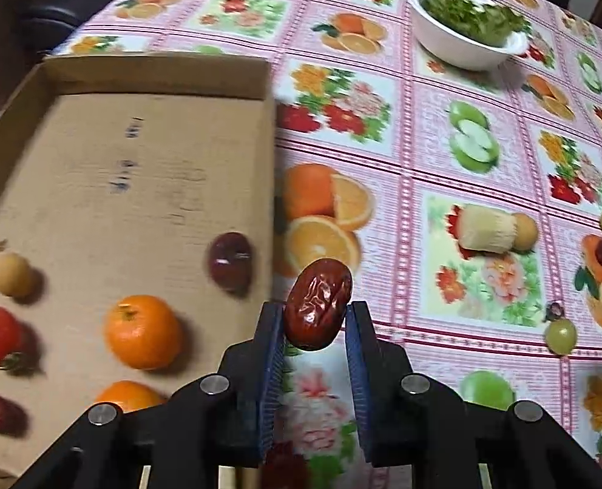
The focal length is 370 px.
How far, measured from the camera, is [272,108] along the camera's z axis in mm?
225

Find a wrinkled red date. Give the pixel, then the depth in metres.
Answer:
(318, 312), 0.114 metres

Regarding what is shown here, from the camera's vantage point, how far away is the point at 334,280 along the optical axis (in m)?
0.121

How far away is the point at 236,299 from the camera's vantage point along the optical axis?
197 millimetres

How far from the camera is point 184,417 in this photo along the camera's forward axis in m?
0.070

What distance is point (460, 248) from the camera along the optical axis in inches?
9.17

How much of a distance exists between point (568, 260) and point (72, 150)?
38.5 cm

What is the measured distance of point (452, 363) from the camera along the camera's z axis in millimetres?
193

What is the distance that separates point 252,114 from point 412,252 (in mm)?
155

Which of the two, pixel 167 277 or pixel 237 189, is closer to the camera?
pixel 167 277

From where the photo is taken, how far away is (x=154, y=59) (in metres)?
0.247

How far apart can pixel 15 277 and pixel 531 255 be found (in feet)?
1.093

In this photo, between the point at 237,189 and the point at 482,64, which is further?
the point at 482,64

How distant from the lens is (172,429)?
0.066 m

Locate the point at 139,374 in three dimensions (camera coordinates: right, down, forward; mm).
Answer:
(-81, 66, 168)

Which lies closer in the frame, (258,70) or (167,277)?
(167,277)

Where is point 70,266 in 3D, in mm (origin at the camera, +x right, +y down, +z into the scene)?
(-136, 15, 190)

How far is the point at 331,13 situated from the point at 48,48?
114.1cm
